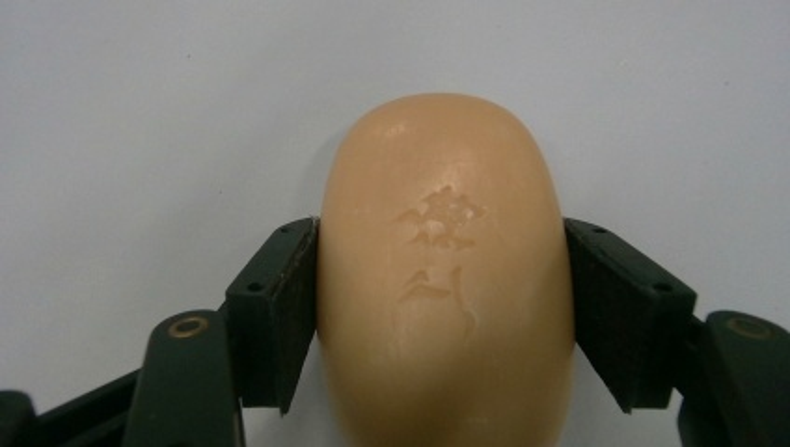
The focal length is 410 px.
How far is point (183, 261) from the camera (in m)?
0.12
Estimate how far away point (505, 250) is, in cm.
7.8
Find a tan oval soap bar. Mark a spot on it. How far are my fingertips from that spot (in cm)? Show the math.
Where the fingertips would meet: at (429, 250), depth ≈ 11.4 cm
Tan oval soap bar: at (446, 304), depth ≈ 7.4 cm
Ahead = object depth − fingertip depth = 7.4 − 11.4 = -4.0 cm
Right of the fingertips ≈ 0.0 cm
Down from the fingertips ≈ 0.7 cm
Distance = √(ahead² + right² + down²) = √((-4.0)² + 0.0² + 0.7²) = 4.1 cm
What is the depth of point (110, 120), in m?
0.13
